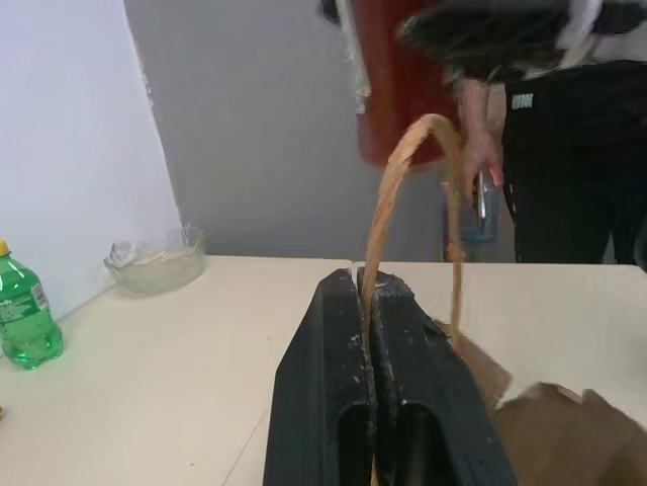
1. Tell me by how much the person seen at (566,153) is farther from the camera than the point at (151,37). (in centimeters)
~16.4 cm.
